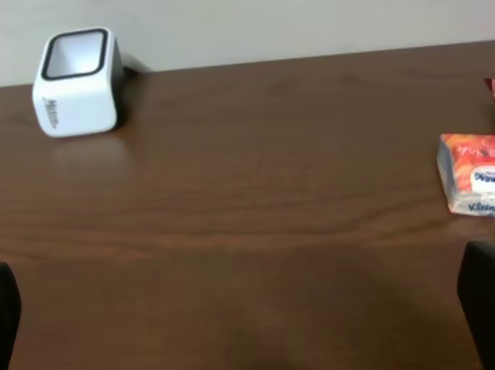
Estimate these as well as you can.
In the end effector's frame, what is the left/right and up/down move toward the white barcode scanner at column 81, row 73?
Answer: 166 millimeters left, 75 millimeters down
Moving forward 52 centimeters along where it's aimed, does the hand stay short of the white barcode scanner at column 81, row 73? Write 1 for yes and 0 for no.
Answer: 0
